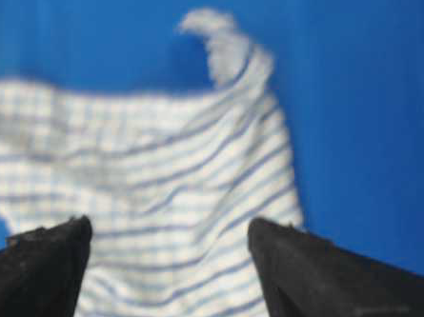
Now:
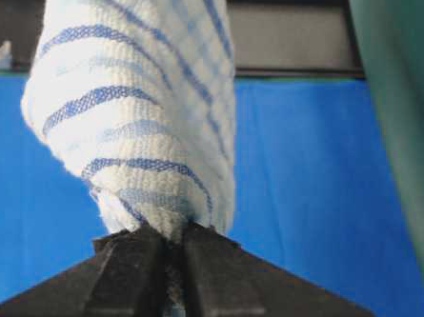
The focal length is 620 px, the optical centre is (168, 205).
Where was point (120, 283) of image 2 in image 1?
on the gripper
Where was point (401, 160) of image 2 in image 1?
out of view
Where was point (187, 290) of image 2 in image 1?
on the gripper
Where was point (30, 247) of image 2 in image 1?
[62, 27]
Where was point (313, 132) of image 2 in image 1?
out of view
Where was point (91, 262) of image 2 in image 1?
on the gripper
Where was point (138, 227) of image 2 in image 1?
moved
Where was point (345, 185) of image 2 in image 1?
out of view
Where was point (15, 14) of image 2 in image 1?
out of view
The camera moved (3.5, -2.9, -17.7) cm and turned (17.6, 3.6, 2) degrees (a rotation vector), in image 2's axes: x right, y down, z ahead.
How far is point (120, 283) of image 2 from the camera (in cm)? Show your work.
In image 1: it moves with the camera, so can't triangulate
Depth ~ 9.9 cm
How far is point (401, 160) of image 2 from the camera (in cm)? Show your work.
In image 1: out of view, so can't triangulate
Depth ~ 75.7 cm
